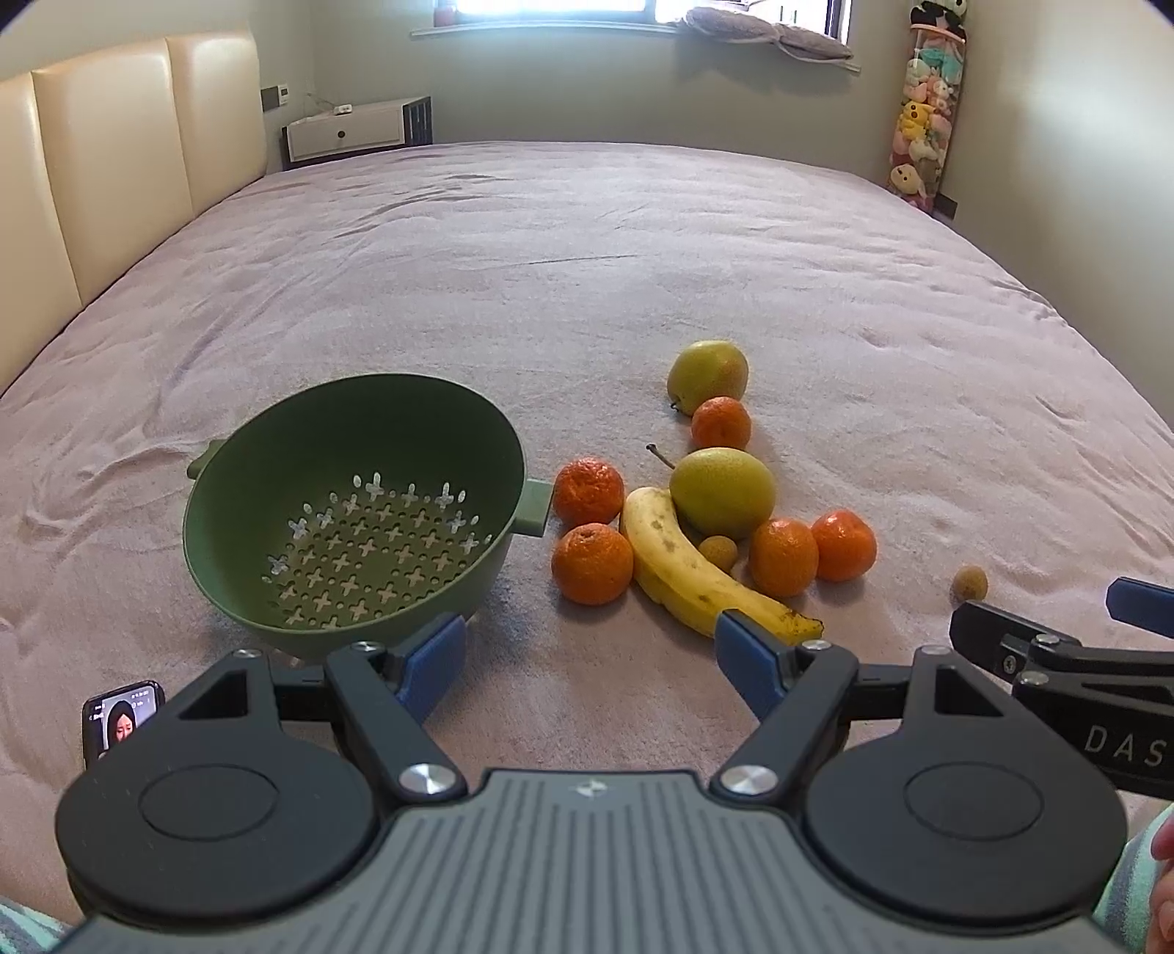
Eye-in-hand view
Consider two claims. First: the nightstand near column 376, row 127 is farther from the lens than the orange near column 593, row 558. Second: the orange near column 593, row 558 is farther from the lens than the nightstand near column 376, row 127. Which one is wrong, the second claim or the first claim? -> The second claim.
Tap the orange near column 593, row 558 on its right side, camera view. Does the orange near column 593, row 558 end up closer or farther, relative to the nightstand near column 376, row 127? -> Closer.
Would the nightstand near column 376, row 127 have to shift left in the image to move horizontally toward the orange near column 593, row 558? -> No.
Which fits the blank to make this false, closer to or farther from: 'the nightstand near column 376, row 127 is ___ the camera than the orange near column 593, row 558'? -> Closer to.
